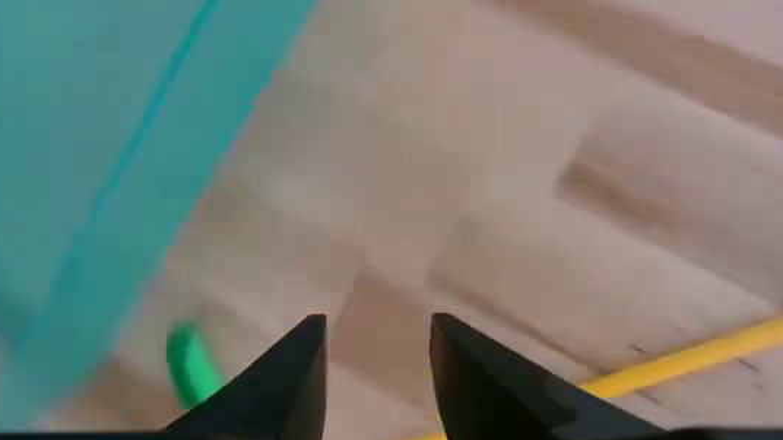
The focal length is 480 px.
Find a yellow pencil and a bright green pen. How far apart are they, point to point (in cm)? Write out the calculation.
Yellow pencil: pixel (636, 376), depth ≈ 16.1 cm
Bright green pen: pixel (195, 364), depth ≈ 18.6 cm
Offset in the image plane ≈ 15.8 cm
Depth offset = 18.6 − 16.1 = 2.5 cm
Total distance = √(offset in the image plane² + depth offset²) = √(15.8² + 2.5²) = 16.0 cm
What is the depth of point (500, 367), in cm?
7.8
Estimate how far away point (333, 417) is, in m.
0.187
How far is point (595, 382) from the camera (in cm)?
16.4
